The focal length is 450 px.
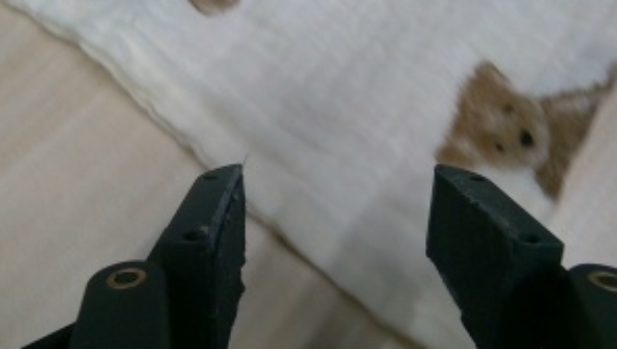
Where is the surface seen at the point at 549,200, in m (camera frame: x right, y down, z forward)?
(0.070, 0.008, 0.132)

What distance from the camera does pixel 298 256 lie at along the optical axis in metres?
0.124

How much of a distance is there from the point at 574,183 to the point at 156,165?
4.86 inches

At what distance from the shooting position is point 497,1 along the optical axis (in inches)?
6.21

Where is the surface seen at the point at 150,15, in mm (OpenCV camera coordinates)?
(-54, -54, 152)

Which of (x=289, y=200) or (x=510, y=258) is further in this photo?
(x=289, y=200)

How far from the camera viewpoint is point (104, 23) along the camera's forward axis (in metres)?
0.151

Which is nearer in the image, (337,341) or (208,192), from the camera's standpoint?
(208,192)

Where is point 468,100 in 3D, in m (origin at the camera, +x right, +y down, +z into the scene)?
(0.050, -0.023, 0.143)

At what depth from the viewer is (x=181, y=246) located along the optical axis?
2.75 inches

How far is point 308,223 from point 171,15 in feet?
0.283

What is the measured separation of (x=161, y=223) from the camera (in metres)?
0.126

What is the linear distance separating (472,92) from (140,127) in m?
0.105

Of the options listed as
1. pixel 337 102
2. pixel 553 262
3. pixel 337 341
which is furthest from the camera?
pixel 337 102

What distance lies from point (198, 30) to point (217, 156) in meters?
0.047

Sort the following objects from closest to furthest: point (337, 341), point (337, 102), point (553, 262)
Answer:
1. point (553, 262)
2. point (337, 341)
3. point (337, 102)

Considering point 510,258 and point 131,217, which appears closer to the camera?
point 510,258

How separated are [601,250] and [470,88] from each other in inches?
2.36

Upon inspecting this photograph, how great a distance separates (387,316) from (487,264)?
48mm

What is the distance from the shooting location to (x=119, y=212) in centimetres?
12.7

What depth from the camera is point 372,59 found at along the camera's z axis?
148 mm

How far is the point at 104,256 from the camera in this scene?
0.402 feet

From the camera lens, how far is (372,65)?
0.482 ft
